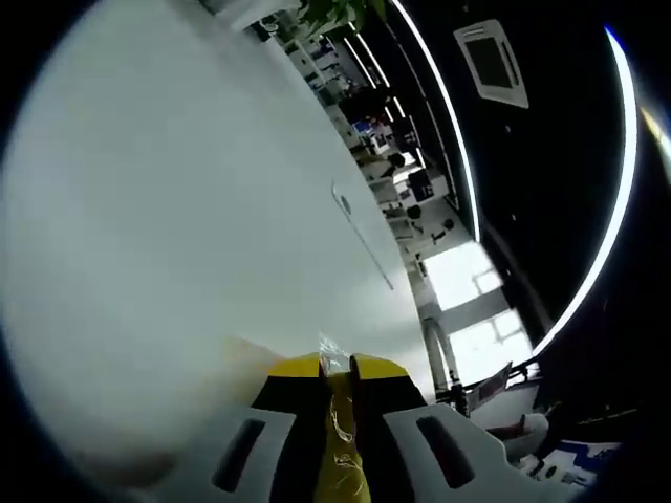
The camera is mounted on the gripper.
From where the picture was taken, pixel (434, 140) is about 17.8 feet away.
The distance of pixel (371, 182) from pixel (170, 150) is about 8.5 feet.
The distance between the camera and pixel (377, 170) comes out to 8.3 feet.
Relative to the camera, pixel (371, 182) sits at a depth of 8.3 feet.
Seen from the camera, pixel (418, 198) lies at a depth of 11.9 feet.
Of pixel (170, 150) and pixel (149, 247), the camera is closer to pixel (149, 247).
